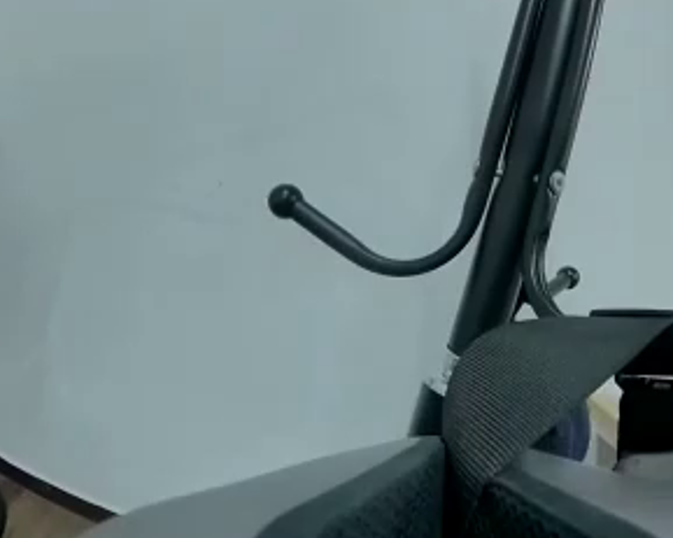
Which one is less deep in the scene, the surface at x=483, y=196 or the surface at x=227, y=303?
the surface at x=483, y=196
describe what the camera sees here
A dark metal pole with curved, ball-tipped hooks stands against a pale grey-blue background, with grey and black gripper parts and a ribbed dark strap in the foreground.
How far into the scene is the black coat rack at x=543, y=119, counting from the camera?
I'd say 16.3 cm.
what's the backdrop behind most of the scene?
A plain, pale grey-blue surface that looks like a wall.
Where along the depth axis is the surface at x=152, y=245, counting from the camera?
Roughly 76.1 cm from the viewpoint.
